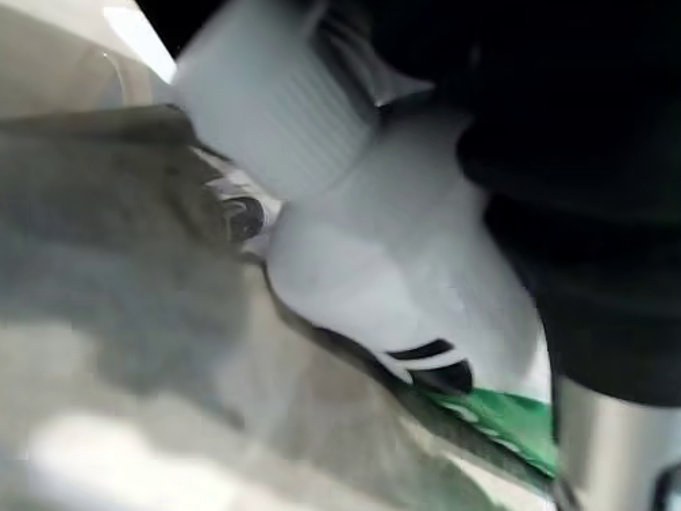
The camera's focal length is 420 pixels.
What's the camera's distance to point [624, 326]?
55 mm

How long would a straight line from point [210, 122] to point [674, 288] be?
70 mm

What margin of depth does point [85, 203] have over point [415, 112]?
45 mm

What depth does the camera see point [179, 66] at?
64 mm

